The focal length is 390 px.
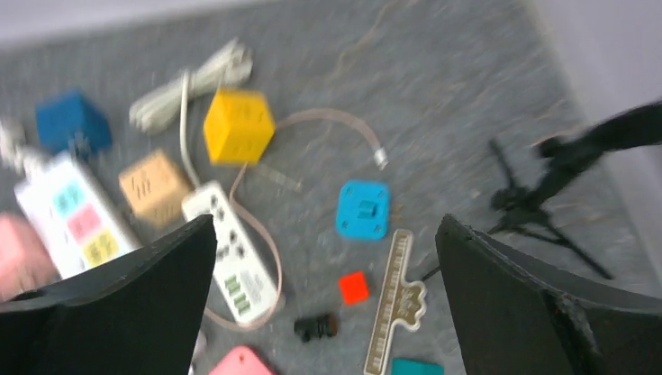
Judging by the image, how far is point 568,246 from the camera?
1.254ft

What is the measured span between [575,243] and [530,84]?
0.707ft

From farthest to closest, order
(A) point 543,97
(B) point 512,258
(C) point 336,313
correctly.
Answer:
(A) point 543,97 > (C) point 336,313 > (B) point 512,258

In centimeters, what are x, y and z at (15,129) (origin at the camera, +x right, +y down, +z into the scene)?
(-44.3, -8.2, 53.9)

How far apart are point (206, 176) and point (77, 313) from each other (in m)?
0.43

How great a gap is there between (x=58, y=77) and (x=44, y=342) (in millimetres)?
660

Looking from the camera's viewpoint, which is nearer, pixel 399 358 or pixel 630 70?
pixel 399 358

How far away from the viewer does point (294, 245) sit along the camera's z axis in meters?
0.44

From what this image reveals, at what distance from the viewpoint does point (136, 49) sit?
582mm

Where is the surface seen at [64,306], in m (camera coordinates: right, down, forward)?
(-0.046, 0.020, 0.067)

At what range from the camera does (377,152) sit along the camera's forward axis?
47.2 cm

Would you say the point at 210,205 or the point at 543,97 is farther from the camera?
the point at 543,97

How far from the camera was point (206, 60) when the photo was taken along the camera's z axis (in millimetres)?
558

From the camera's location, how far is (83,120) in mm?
466

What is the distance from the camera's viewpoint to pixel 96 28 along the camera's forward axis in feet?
2.00

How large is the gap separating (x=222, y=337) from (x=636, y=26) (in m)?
0.55

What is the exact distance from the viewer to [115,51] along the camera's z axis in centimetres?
58.5

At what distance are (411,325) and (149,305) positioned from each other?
0.33m

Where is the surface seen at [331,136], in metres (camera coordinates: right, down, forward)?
(0.001, -0.064, 0.488)

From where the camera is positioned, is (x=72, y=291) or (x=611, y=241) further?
(x=611, y=241)

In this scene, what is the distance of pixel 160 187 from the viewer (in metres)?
0.42

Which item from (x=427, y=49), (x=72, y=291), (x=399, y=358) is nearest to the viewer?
(x=72, y=291)

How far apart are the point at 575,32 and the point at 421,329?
42.6 cm
